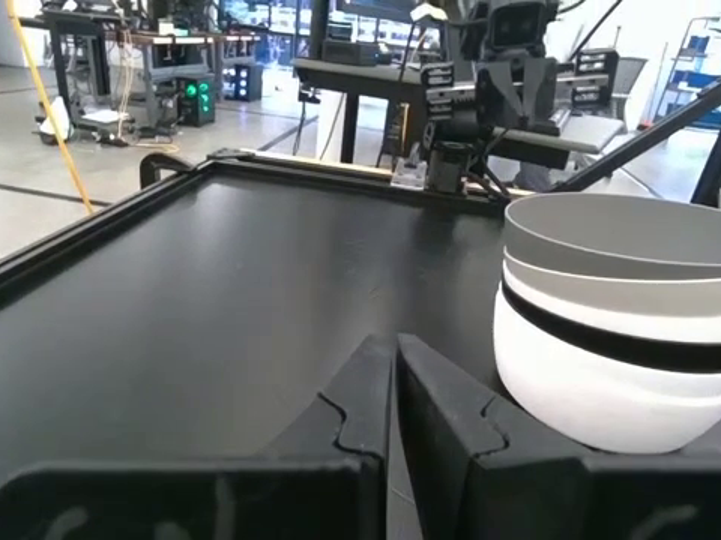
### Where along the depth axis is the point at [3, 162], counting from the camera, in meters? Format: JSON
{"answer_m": 3.54}

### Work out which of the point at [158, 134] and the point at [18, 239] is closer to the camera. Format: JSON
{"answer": "point at [18, 239]"}

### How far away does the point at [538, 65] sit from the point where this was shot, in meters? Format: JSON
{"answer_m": 0.46}

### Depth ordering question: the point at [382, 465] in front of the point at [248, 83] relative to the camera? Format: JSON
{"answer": true}

